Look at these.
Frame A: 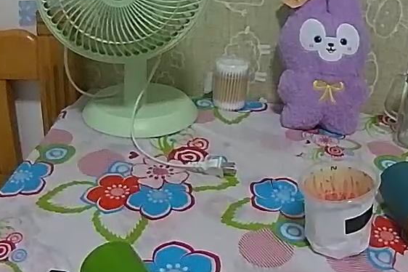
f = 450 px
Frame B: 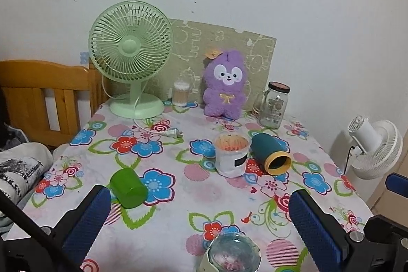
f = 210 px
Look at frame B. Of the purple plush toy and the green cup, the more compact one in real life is the green cup.
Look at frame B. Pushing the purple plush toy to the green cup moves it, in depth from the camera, closer
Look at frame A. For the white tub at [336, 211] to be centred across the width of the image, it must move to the left.
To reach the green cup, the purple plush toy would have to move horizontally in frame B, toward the left.
